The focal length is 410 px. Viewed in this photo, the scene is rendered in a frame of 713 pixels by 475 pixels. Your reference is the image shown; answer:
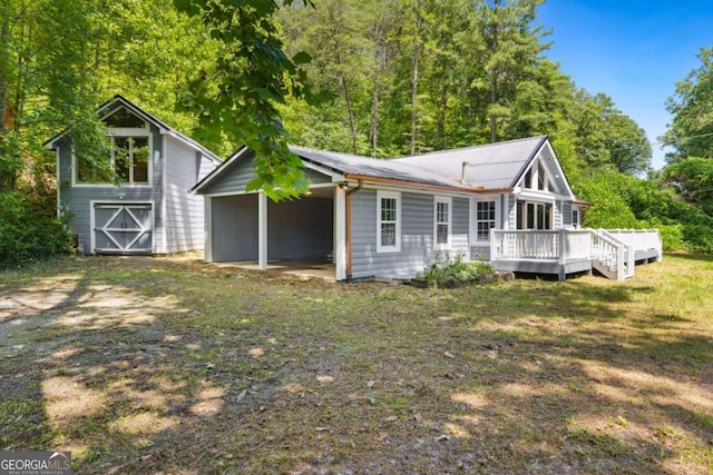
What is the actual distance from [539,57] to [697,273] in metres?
20.8

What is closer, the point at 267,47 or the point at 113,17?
the point at 267,47

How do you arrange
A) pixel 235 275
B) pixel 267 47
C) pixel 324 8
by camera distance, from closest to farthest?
pixel 267 47, pixel 235 275, pixel 324 8

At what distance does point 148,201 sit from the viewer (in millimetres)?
15148

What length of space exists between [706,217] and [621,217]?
4.51 meters

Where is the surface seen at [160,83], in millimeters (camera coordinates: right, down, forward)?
(-8201, -6448, 17391)

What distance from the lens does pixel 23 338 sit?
4.68m

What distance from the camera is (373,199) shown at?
10484 millimetres

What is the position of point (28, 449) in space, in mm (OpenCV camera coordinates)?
(-2015, 1307, 2547)

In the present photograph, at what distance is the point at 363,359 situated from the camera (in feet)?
13.8

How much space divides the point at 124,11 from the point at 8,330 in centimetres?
1450

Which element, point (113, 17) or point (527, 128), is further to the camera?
point (527, 128)

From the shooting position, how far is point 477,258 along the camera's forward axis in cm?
1316

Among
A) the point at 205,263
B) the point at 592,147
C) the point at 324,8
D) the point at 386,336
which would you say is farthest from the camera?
the point at 592,147

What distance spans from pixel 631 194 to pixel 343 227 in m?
20.0

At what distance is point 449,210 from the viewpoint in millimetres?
12758

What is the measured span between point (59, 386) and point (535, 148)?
46.7 feet

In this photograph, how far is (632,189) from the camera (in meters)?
22.5

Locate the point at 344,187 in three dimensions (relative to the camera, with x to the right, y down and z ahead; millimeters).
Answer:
(-271, -1161, 9602)

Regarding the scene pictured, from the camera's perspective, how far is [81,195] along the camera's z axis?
1491 cm

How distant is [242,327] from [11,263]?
9.17 metres

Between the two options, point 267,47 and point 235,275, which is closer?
point 267,47

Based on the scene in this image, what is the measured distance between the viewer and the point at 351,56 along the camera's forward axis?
25219mm
